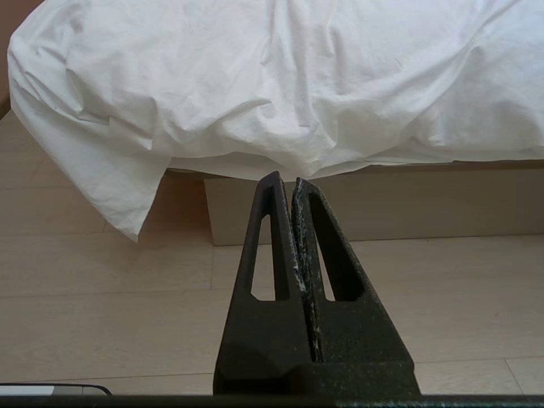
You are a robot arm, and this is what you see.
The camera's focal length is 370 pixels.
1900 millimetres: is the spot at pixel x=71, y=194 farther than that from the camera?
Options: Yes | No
No
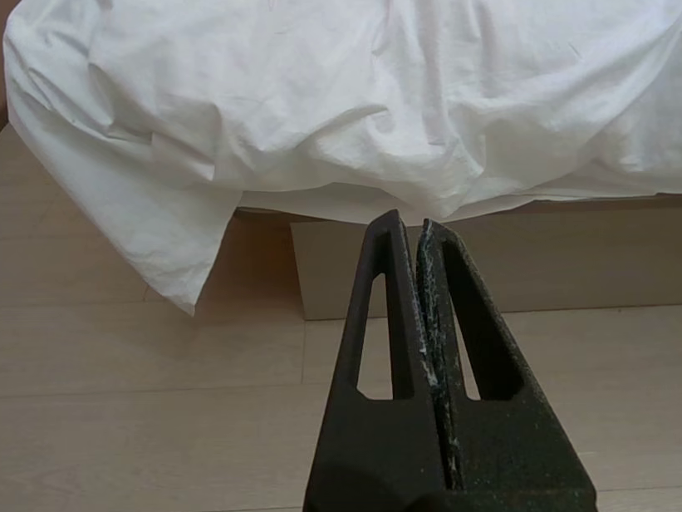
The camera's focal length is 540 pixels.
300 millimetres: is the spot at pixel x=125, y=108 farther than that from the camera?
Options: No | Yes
Yes
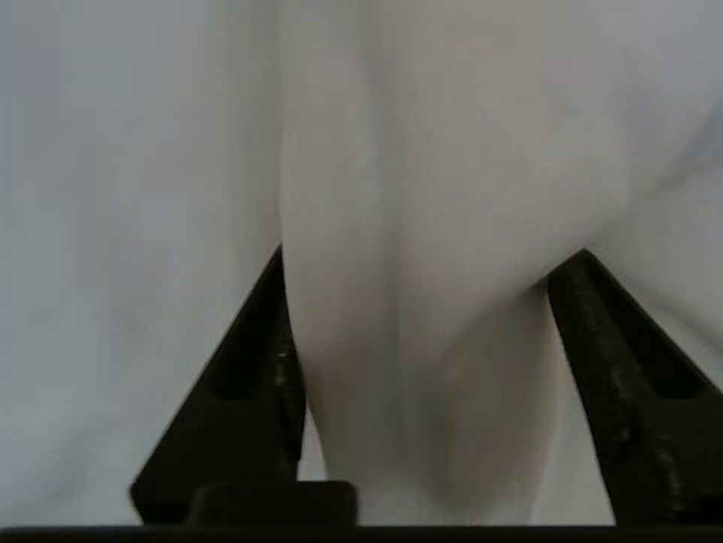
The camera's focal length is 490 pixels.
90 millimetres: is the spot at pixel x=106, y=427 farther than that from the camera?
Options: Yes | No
Yes
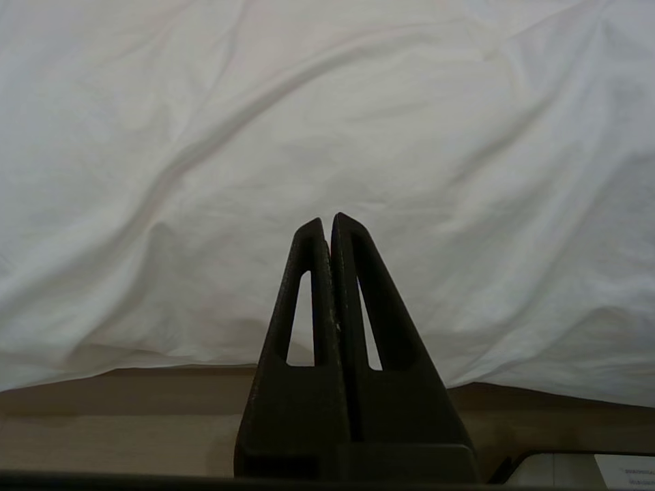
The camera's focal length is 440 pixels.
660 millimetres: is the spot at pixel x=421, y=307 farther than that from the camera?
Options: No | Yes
No
